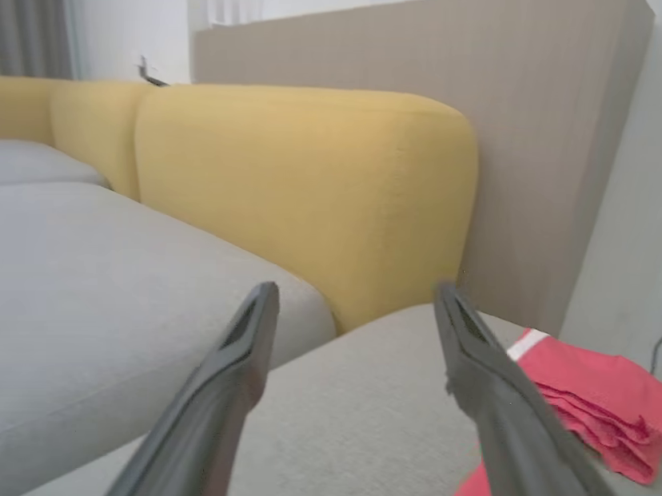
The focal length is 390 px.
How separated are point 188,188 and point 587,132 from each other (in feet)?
3.191

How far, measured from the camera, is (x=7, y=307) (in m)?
0.514

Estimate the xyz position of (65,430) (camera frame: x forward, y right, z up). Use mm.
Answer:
(392, -268, -185)

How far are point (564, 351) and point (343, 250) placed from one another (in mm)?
387

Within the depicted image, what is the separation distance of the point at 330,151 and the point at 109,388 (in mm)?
488

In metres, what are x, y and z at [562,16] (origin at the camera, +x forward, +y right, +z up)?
(0.668, 0.409, 0.412)

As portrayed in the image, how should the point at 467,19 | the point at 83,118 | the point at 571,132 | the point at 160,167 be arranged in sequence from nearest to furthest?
1. the point at 571,132
2. the point at 467,19
3. the point at 160,167
4. the point at 83,118

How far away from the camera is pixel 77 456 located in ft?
1.288

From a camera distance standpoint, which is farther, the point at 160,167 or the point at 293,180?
the point at 160,167

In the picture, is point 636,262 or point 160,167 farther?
point 160,167

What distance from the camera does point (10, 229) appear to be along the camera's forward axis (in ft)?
2.572

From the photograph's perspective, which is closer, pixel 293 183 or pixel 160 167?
pixel 293 183

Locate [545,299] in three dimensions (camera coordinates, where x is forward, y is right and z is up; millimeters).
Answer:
(778, 445, -106)

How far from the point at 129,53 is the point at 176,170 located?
132.7 cm

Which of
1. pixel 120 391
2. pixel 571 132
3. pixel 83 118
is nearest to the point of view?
pixel 120 391

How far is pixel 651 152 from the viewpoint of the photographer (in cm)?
79.4

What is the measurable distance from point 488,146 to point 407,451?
676 millimetres

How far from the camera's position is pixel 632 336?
86.8 cm

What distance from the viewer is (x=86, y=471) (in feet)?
1.019

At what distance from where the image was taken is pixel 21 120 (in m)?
2.127

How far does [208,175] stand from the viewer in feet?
3.380

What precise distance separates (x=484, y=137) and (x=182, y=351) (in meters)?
0.695

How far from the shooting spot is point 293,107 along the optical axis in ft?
2.611
